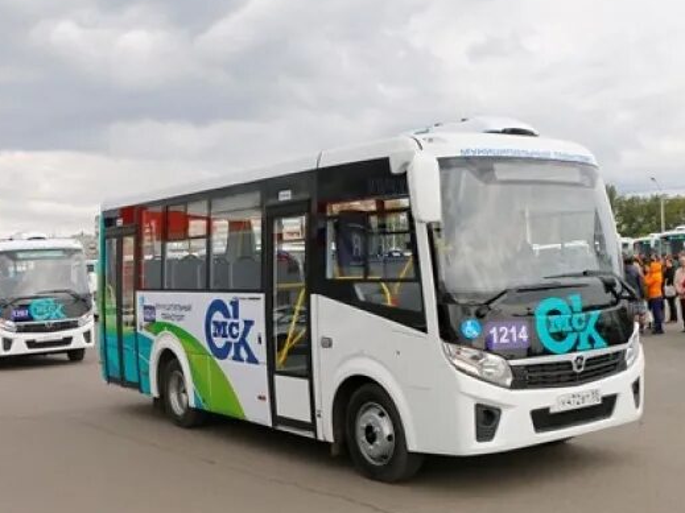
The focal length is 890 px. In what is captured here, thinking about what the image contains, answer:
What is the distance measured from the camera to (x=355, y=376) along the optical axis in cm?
766

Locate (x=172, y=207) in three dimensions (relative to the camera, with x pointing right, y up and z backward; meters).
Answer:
(-2.05, 0.59, -10.74)

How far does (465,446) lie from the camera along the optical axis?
670cm

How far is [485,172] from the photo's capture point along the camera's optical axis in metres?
7.22

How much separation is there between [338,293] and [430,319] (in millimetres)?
1155

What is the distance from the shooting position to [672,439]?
8617 mm

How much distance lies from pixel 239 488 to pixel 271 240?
2.37 metres

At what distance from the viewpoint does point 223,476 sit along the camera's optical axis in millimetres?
8147

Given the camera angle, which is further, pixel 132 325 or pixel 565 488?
pixel 132 325

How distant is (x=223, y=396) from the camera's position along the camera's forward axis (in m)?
9.64

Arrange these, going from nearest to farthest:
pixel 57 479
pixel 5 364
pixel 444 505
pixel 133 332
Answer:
pixel 444 505
pixel 57 479
pixel 133 332
pixel 5 364

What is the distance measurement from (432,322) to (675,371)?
8.27 m

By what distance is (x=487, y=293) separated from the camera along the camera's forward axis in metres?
6.89

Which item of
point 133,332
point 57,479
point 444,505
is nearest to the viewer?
point 444,505

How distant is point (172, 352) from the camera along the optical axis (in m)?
10.9

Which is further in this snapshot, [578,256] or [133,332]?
[133,332]

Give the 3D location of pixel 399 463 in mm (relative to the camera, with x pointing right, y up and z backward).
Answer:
(461, -1683, -7271)

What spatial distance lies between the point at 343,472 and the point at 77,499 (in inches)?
90.0

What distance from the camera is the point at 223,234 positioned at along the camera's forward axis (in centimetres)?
956

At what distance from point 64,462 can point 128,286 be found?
3.23 meters

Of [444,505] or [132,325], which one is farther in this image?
[132,325]

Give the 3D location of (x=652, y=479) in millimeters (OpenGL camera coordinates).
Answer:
(2488, -1789, -7162)

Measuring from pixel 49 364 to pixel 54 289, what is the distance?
1.91 meters
